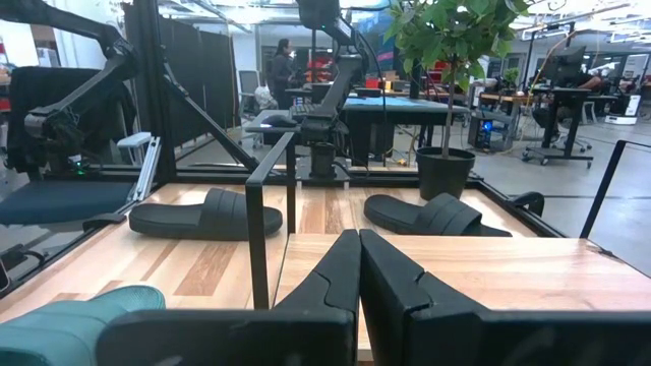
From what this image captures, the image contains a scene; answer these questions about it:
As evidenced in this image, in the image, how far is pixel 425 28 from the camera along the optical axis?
0.55 meters

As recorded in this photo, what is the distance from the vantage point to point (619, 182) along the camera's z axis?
10.810 ft

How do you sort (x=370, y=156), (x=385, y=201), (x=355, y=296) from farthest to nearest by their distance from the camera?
(x=370, y=156), (x=385, y=201), (x=355, y=296)

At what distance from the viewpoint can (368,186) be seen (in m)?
0.76

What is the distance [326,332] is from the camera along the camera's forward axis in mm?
36

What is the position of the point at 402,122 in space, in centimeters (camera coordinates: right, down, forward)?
(26.5, -21.9, 115.6)

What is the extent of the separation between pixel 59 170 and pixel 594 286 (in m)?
0.99

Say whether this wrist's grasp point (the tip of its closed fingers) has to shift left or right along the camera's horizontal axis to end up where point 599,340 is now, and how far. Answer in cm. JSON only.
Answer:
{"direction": "right", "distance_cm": 2.0}

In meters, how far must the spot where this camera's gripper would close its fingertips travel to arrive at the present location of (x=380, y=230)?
0.45

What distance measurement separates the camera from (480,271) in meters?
0.36

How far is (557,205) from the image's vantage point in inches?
106.65

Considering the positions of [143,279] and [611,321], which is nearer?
[611,321]

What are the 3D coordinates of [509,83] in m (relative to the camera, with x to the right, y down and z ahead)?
(2.088, -1.159, 3.753)

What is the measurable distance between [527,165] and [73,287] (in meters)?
4.27

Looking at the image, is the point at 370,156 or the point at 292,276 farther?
the point at 370,156

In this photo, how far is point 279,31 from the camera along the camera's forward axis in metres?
3.89

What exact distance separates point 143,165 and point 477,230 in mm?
649

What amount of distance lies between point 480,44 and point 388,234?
1.113 feet

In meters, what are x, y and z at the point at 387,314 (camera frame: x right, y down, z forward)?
(0.013, 0.028, 0.072)

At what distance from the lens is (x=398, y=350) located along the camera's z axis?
6.5cm

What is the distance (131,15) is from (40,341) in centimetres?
63.4

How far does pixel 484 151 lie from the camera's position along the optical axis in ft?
14.05

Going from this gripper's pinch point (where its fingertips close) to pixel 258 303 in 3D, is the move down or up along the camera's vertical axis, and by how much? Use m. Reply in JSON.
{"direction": "down", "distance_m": 0.068}

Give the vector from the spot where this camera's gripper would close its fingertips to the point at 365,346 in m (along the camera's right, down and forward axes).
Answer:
(0.020, 0.108, 0.149)

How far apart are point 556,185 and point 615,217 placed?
0.62 m

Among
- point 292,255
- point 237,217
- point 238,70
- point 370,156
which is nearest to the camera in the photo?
point 292,255

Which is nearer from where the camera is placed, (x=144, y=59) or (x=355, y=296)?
(x=355, y=296)
